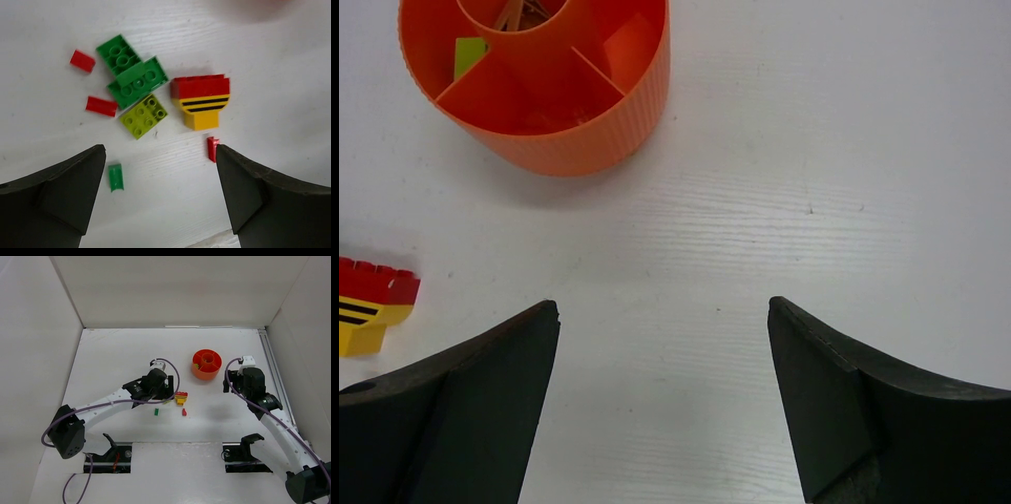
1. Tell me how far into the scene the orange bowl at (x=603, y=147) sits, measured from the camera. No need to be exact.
249 mm.
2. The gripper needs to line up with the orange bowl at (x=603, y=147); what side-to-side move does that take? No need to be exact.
Left by 39 mm.
